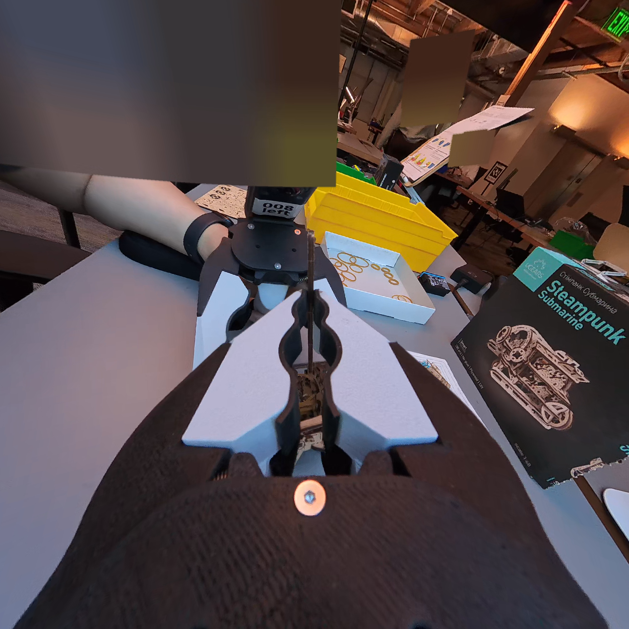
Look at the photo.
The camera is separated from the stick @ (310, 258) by 6 inches.
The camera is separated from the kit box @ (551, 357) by 11 inches.
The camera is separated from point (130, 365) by 9 inches.
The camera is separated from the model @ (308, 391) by 8 inches.
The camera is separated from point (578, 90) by 196 inches.
